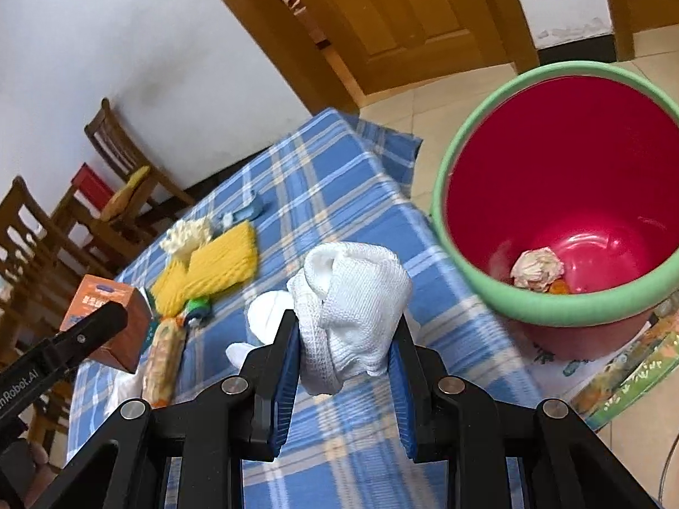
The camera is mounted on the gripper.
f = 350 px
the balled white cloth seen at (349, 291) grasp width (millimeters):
35
